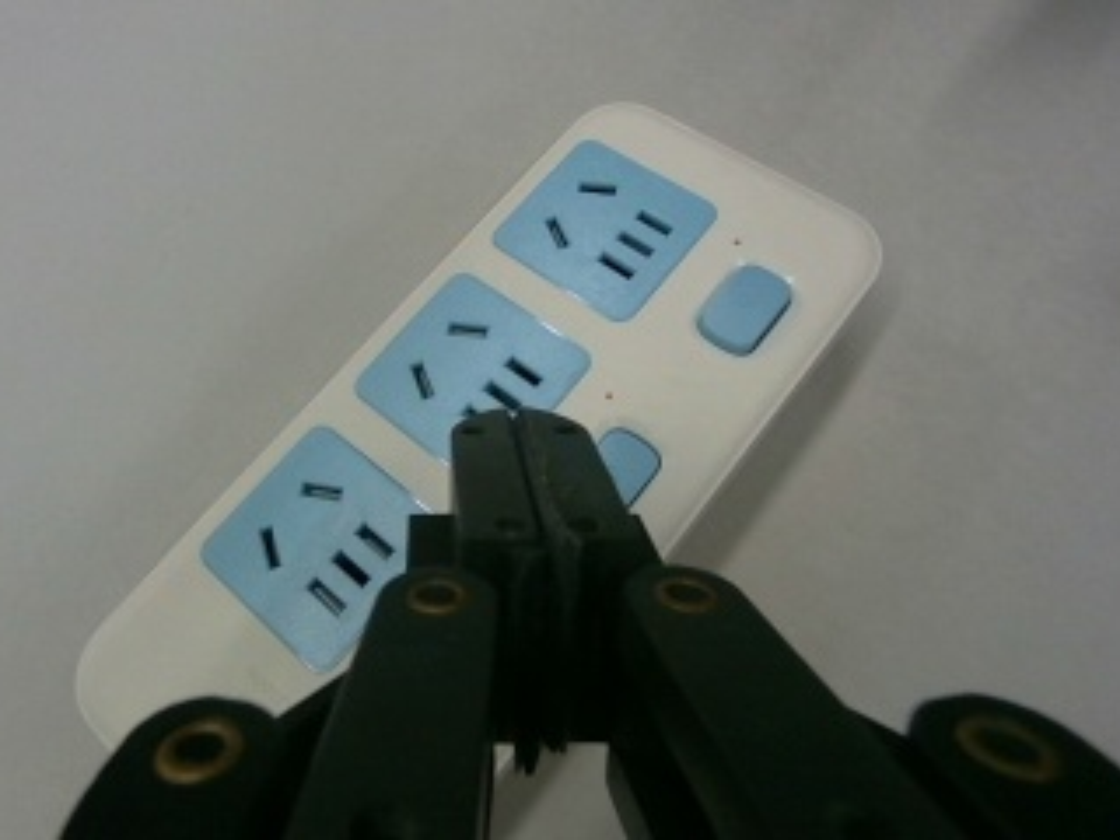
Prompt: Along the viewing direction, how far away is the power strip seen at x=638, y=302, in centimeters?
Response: 14.8 centimeters

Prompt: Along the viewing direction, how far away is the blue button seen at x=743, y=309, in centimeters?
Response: 14.2 centimeters

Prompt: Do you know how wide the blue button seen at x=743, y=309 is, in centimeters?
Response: 1.2 centimeters

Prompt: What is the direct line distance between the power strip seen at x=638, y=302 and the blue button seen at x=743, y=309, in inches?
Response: 0.8 inches

